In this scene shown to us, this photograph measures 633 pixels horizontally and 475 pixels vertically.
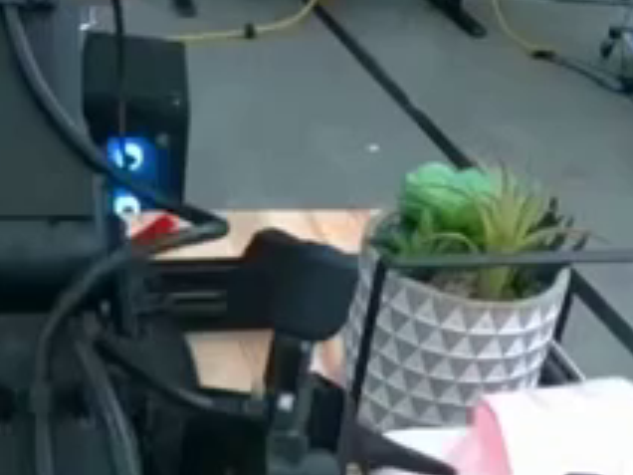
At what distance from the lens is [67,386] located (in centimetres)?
30.2

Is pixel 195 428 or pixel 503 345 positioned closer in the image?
pixel 195 428

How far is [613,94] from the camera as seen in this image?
4314 mm

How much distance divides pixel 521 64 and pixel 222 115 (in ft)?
5.515

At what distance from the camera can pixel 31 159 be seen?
14.14 inches

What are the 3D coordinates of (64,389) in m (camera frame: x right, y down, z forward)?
(-0.077, 0.047, 0.302)

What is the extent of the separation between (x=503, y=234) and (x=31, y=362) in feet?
1.099

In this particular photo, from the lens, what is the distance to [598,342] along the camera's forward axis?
2.503 m

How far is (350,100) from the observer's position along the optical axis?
379.5cm

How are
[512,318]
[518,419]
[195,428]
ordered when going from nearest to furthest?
1. [195,428]
2. [518,419]
3. [512,318]

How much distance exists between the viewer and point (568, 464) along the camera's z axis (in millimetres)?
423

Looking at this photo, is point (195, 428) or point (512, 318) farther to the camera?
point (512, 318)

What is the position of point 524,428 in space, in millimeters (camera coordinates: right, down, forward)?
(94, 86, 431)

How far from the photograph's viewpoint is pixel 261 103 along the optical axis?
12.025 ft

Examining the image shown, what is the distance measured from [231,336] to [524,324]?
234 mm

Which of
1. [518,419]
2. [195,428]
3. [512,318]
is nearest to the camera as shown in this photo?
[195,428]

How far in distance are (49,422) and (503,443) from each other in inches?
8.39

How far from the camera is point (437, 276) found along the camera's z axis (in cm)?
57.9

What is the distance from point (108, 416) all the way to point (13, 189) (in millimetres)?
103

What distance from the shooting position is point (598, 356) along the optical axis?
2.442 meters

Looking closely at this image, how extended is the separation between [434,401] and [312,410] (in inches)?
8.06

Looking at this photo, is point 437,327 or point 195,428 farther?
point 437,327

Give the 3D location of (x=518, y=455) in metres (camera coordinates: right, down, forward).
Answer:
(0.089, 0.096, 0.421)
